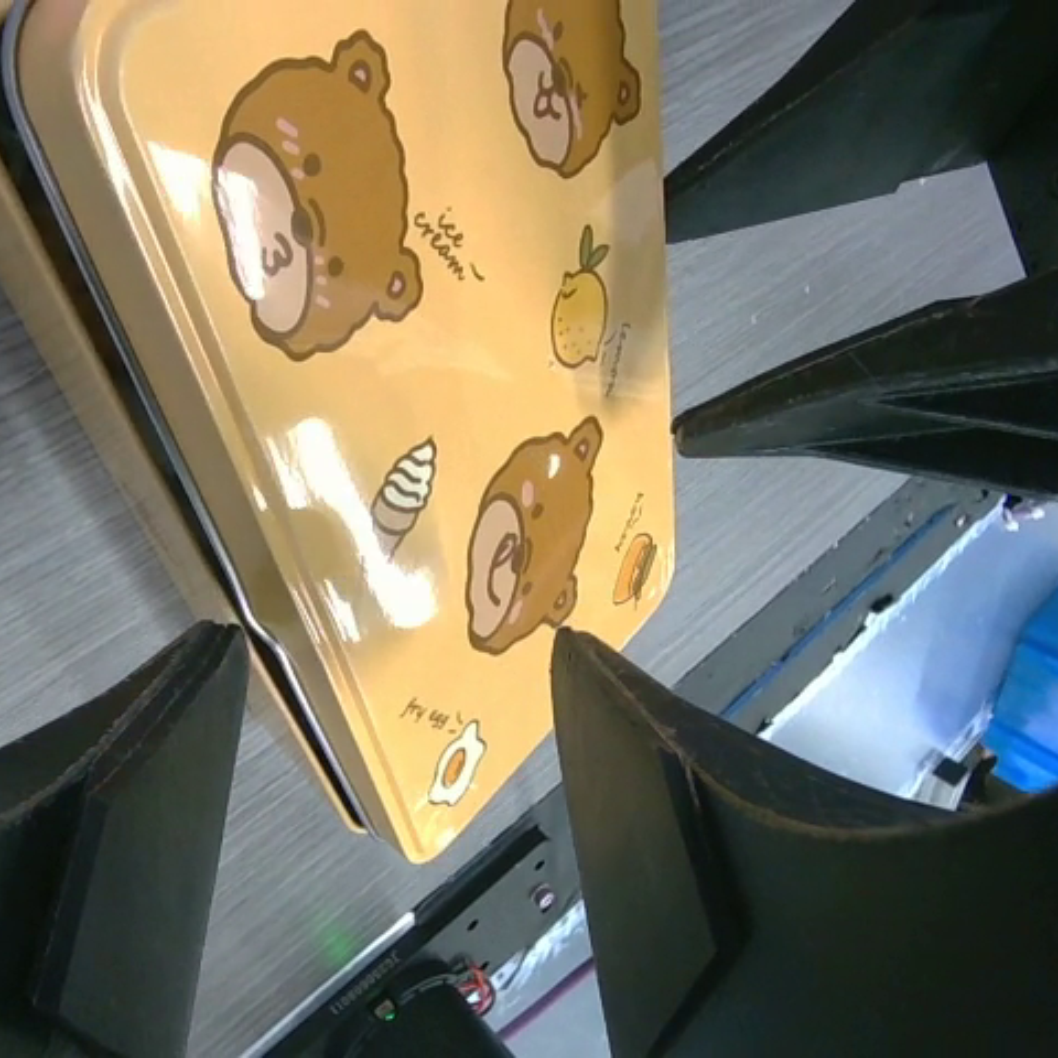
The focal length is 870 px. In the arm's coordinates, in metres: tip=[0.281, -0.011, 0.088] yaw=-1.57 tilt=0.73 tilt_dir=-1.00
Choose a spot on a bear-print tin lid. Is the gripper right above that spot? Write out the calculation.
Bear-print tin lid: pixel (371, 221)
Going straight down, the gripper lands at: (365, 616)
Error right in the image ~ 0.004 m
Error up in the image ~ 0.067 m
Image right, in the arm's axes = (cos(yaw), sin(yaw)) = (cos(-1.57), sin(-1.57)) = (0.001, -1.000)
Image up, in the arm's axes = (-sin(yaw), cos(yaw)) = (1.000, 0.001)
Move = error right * image right + error up * image up = 0.004 * (0.001, -1.000) + 0.067 * (1.000, 0.001) = (0.067, -0.004) m
Target = tip + move = (0.281, -0.011) + (0.067, -0.004) = (0.348, -0.015) m
Length of the move = sqrt(0.067**2 + (-0.004)**2) = 0.067 m
Lined up (within 0.02 m)? 0.067 >= 0.02, so no
